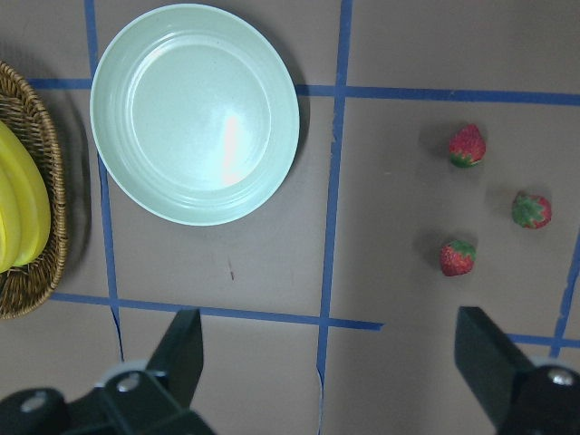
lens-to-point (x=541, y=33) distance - 36cm
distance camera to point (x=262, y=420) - 50cm
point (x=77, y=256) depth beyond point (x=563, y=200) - 7cm
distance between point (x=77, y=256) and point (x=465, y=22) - 45cm
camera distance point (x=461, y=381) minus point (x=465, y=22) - 9cm
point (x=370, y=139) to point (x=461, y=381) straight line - 28cm
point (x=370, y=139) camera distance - 40cm
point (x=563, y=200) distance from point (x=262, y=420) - 40cm
